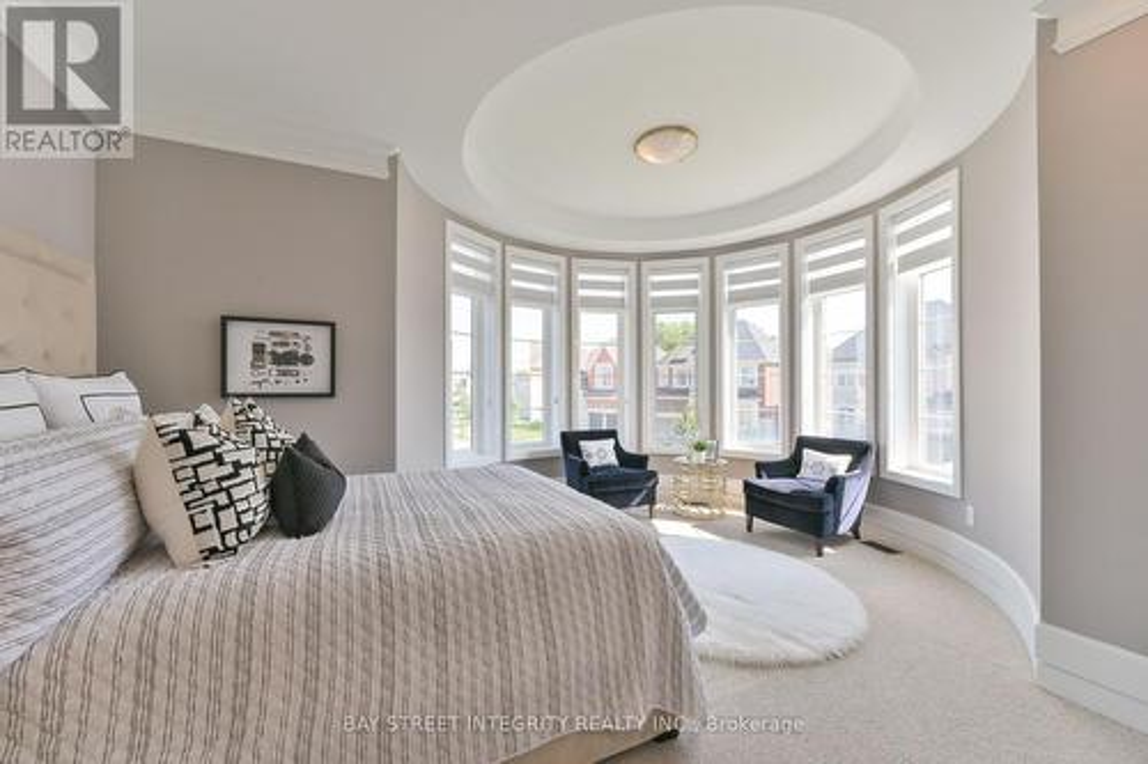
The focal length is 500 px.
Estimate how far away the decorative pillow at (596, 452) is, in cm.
469.5
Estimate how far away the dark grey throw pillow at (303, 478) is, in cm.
153.0
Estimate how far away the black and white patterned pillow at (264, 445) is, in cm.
175.7
